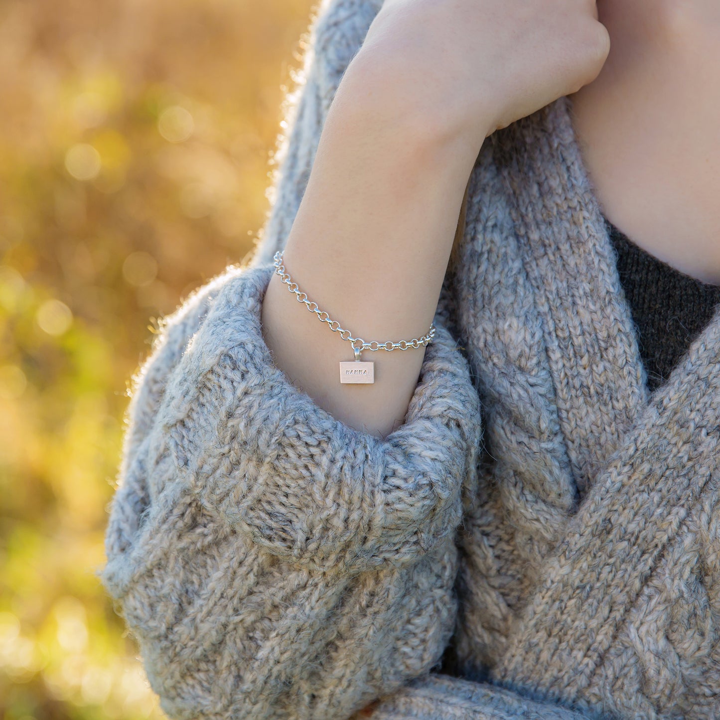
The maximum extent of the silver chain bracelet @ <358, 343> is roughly 62 mm.
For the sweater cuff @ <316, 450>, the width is 121 mm.
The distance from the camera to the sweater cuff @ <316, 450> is 399 mm.
